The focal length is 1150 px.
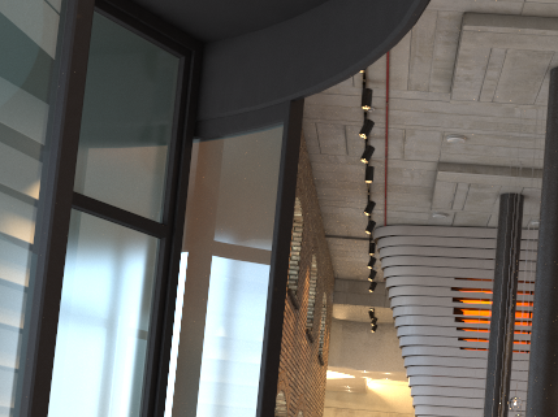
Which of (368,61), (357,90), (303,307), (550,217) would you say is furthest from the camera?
(303,307)

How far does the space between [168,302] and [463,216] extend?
54.8 ft

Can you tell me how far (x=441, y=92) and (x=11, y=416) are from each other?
1330 centimetres

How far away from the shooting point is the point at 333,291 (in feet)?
88.9

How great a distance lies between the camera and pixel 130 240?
12.6ft

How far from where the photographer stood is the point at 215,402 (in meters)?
3.77

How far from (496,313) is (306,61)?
1432cm

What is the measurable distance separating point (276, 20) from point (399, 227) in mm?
17504

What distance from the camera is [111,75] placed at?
381 cm

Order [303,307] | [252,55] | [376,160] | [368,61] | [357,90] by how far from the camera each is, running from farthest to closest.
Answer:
[303,307]
[376,160]
[357,90]
[252,55]
[368,61]

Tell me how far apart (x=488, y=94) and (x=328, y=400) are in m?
28.6

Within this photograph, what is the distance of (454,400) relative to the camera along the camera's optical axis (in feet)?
67.3

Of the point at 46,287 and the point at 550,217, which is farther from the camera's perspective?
the point at 550,217

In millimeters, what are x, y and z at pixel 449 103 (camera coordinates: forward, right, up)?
(14701, 2145, 1304)

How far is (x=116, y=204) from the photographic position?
12.4 feet

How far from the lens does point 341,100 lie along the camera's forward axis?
15011mm

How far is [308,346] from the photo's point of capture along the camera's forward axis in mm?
20501

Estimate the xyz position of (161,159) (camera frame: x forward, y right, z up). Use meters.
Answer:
(3.98, -0.40, 0.16)

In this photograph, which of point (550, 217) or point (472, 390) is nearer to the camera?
point (550, 217)

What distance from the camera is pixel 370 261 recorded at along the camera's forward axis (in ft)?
77.8

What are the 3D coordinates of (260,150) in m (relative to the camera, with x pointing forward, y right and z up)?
(3.90, -0.06, 0.19)

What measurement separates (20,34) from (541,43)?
1132cm

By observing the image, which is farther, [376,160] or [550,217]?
[376,160]
